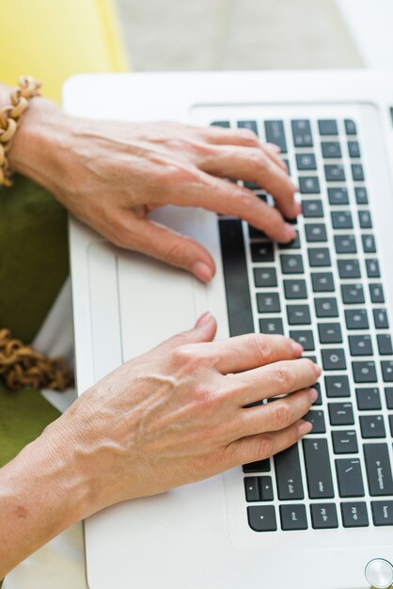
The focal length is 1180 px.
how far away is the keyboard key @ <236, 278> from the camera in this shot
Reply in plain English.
Around 752 millimeters.
